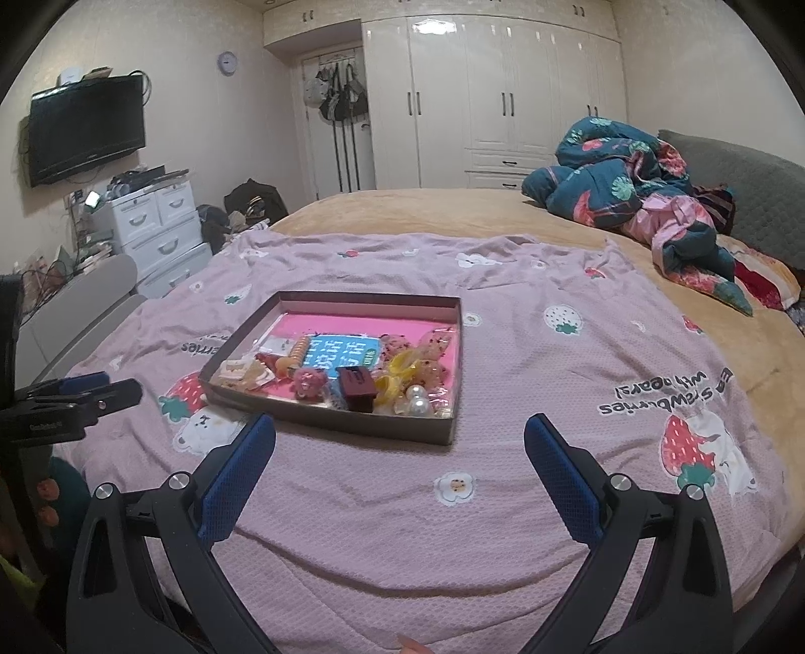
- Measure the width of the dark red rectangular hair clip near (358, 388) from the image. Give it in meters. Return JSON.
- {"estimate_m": 0.035}
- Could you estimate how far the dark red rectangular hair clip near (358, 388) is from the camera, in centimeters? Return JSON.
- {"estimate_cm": 28.9}
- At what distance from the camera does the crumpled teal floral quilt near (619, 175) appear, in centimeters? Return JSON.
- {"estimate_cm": 81.5}
